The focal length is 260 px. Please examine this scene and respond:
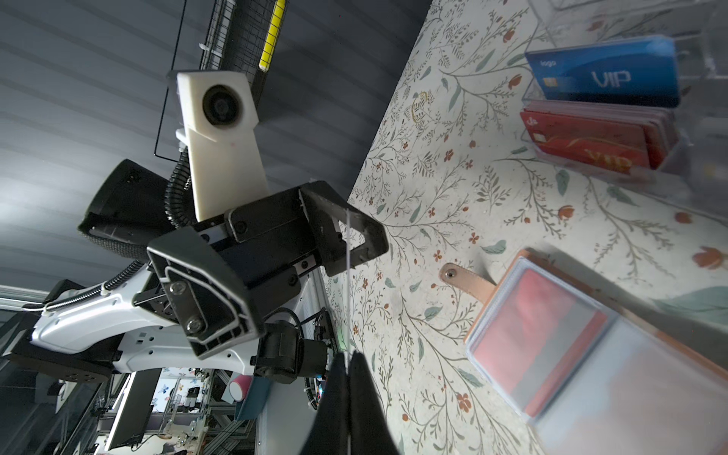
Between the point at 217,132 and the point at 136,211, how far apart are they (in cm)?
9.8

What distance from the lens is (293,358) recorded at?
1.480 feet

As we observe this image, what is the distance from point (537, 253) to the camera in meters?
0.224

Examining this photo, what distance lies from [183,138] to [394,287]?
324 millimetres

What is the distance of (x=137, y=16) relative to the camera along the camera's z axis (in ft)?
1.517

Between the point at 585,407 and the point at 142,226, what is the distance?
31.9cm

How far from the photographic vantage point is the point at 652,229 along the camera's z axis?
0.166m

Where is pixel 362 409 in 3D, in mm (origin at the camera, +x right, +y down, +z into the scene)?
(3, 46, 67)

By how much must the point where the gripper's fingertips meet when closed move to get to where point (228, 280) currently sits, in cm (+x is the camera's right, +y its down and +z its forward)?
(-4.8, -2.9, 0.8)

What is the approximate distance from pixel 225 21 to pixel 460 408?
2.217ft

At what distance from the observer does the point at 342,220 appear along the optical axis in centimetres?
15.4

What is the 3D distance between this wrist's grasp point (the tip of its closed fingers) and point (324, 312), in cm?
51.3

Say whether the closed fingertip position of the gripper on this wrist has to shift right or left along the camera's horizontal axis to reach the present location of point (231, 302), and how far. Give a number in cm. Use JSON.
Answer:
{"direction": "left", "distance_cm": 4.6}

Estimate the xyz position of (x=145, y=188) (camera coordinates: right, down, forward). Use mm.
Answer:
(-155, -24, 194)

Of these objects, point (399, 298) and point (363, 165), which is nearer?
point (399, 298)

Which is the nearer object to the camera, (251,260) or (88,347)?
(251,260)

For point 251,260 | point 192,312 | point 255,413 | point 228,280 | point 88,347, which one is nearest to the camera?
point 228,280

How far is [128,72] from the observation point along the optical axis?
0.489m

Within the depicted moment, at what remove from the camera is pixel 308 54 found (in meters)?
0.562

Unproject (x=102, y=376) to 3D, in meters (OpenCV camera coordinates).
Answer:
(-0.347, 0.203, 0.356)

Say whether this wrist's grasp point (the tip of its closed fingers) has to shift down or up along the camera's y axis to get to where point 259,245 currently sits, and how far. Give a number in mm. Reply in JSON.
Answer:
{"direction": "up", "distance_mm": 35}

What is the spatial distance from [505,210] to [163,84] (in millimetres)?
635

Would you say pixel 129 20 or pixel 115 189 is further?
pixel 129 20

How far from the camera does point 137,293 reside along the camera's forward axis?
276 millimetres

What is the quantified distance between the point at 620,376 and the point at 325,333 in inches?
18.82

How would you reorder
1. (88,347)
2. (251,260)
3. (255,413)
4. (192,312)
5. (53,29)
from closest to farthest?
(192,312), (251,260), (88,347), (53,29), (255,413)

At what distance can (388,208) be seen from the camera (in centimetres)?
47.3
